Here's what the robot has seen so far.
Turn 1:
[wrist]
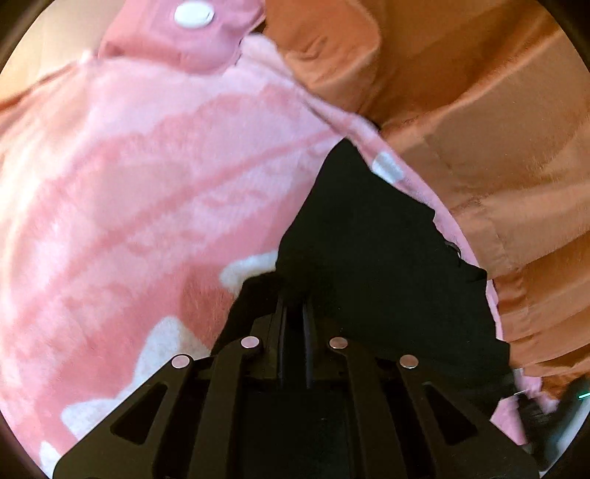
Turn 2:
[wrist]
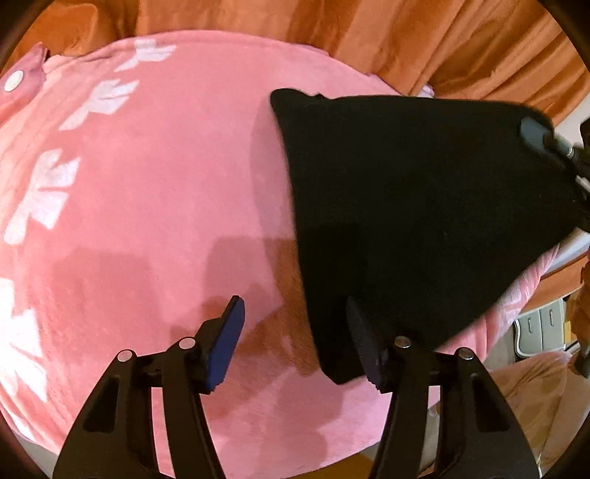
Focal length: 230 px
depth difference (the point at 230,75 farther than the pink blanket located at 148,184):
9.2 cm
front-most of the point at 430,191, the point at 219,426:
The point at 219,426
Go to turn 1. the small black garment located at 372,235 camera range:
18.8 cm
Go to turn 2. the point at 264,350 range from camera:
12.6 cm
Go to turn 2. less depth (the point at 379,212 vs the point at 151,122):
The point at 379,212
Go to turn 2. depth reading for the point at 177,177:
15.5 cm
